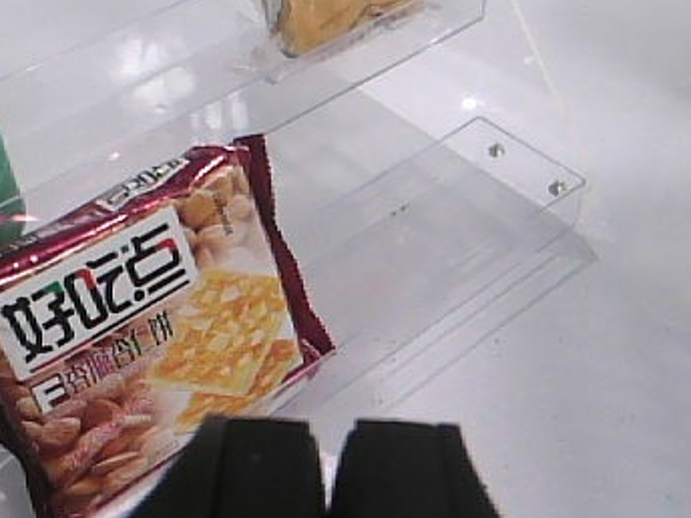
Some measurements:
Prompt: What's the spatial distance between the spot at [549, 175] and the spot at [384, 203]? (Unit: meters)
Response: 0.097 m.

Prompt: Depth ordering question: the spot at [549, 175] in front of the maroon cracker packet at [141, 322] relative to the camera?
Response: No.

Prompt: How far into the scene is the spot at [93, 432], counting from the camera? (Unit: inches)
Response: 15.1 in.

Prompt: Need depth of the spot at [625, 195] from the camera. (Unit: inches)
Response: 22.0 in.

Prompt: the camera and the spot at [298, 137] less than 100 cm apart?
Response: Yes.

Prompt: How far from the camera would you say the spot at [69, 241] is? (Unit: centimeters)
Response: 36.0 cm.

